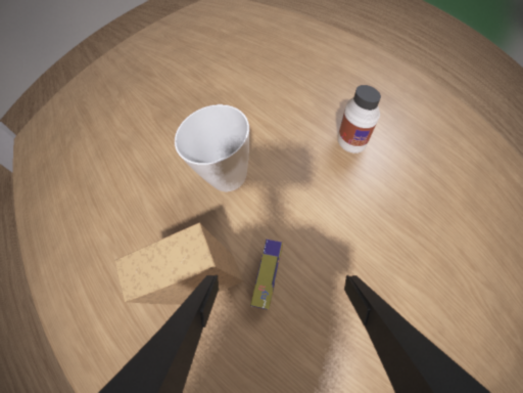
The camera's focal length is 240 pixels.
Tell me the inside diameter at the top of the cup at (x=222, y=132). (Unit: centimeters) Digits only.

7

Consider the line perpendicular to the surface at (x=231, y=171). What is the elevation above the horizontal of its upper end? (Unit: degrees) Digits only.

9

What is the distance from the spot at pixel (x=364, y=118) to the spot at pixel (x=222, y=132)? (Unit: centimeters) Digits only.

17

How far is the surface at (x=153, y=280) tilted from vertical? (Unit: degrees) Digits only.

90

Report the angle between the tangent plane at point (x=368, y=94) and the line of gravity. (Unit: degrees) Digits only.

89

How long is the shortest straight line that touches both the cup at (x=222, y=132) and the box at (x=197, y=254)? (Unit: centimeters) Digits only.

7

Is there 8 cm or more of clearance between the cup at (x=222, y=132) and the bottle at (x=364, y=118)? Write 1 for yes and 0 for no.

1

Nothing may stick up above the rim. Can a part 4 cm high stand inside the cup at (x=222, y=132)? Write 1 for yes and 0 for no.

1

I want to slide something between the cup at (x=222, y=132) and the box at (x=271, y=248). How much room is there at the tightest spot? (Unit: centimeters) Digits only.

7

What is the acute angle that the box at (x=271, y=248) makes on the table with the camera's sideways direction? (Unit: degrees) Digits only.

77

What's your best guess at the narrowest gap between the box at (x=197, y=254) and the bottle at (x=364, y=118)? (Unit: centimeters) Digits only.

20

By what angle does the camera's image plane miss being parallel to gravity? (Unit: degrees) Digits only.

65

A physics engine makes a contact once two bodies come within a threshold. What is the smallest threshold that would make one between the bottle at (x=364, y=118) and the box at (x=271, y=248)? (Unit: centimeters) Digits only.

16

